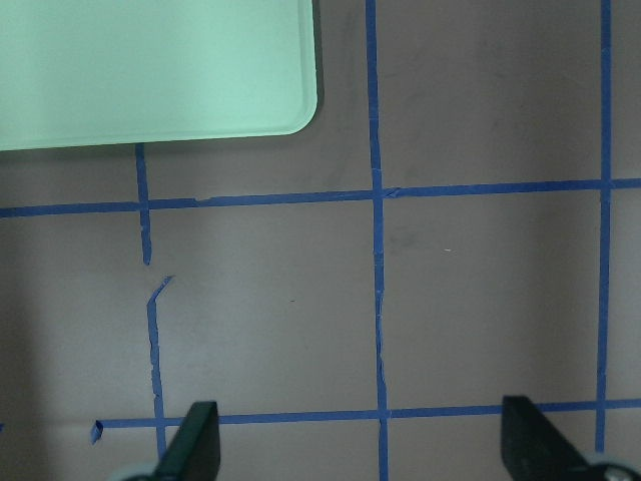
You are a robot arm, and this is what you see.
**Depth to the point at [414, 287], please.
Options: 0.890 m | 0.501 m**
0.501 m

**Tell me the distance from the camera to the point at [165, 112].
Options: 0.690 m | 0.993 m | 0.479 m | 1.430 m**
0.479 m

**What's the distance to the point at [146, 81] from the camera position?
Options: 0.677 m | 0.963 m | 0.475 m**
0.475 m

**Between the point at [165, 112] and the point at [302, 16], what's the distance?
Options: 0.281 m | 0.170 m | 0.103 m**
0.170 m

**Determine whether the point at [446, 48] is located at a distance greater than 0.3 m from the camera.
Options: No | Yes**
Yes

**how far is it the point at [4, 350] to the point at [414, 287]
Options: 0.457 m | 0.691 m | 0.302 m**
0.457 m

**If I'm looking through this camera, how far away is the point at [302, 16]?
Options: 0.467 m | 1.011 m | 2.188 m**
0.467 m

**From this vantage point, how far off is the point at [149, 56]?
Options: 0.472 m | 4.282 m | 2.053 m | 0.985 m**
0.472 m

